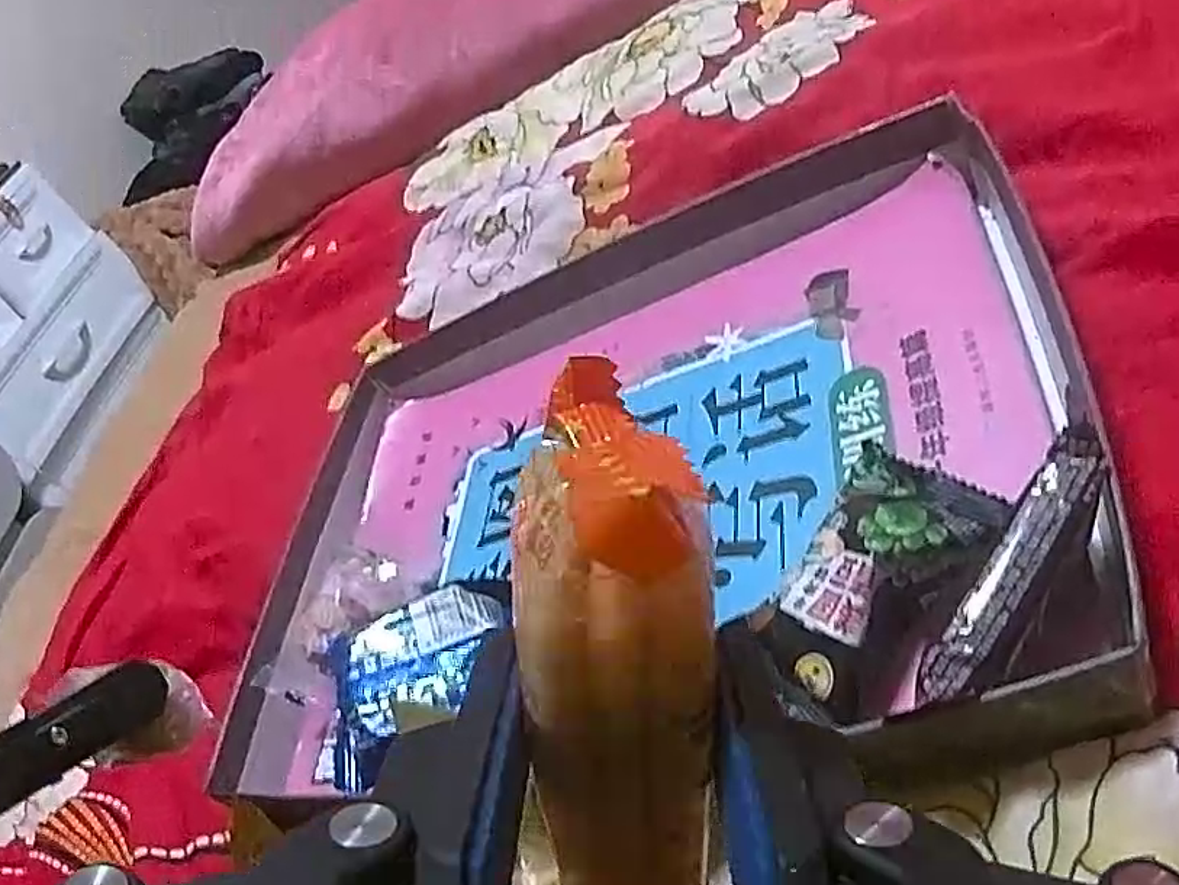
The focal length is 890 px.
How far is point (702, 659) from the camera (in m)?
0.097
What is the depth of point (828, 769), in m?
0.087
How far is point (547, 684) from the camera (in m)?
0.097
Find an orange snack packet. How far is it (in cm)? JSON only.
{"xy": [614, 552], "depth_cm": 9.1}
